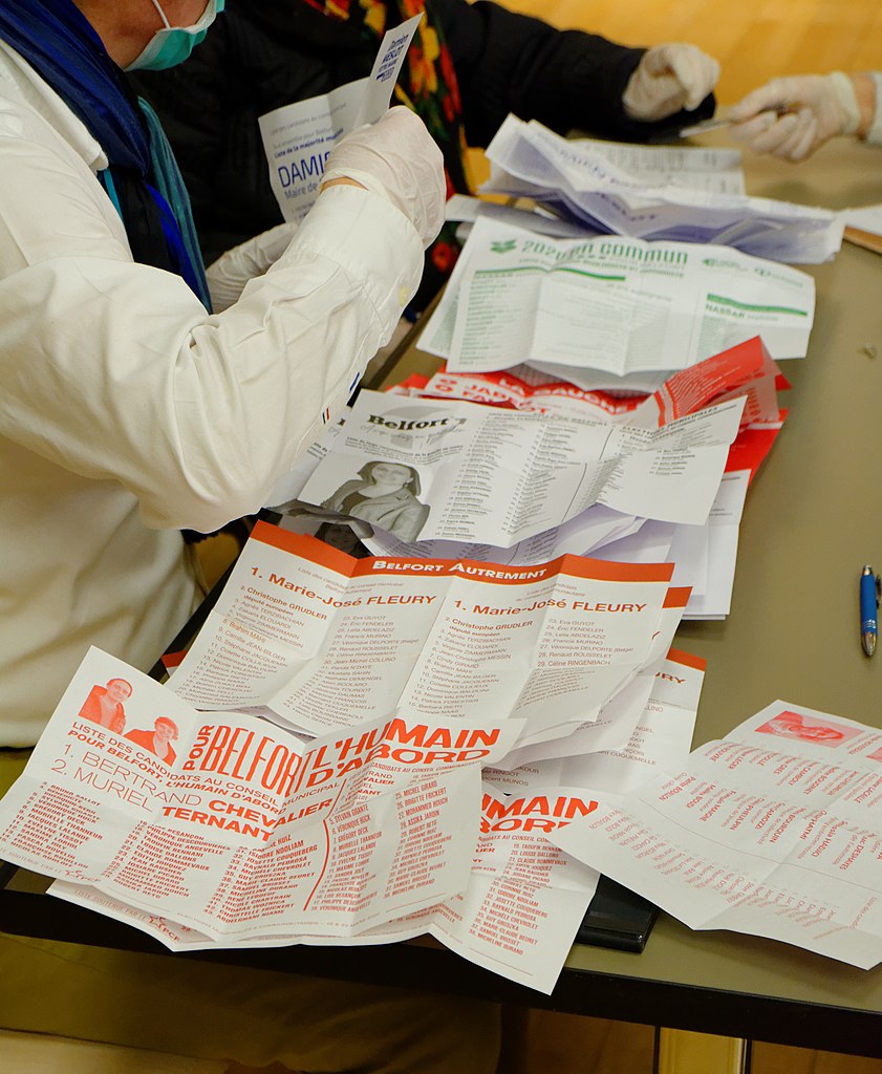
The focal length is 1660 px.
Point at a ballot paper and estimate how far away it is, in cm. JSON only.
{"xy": [471, 923], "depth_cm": 89.3}
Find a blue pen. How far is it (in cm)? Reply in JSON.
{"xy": [869, 609], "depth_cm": 107.6}
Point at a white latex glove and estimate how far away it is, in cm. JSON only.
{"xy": [395, 167], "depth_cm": 118.8}
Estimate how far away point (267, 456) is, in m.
1.027
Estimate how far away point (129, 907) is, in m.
0.908
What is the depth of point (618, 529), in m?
1.106
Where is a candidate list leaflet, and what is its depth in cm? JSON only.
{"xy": [424, 638], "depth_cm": 104.2}
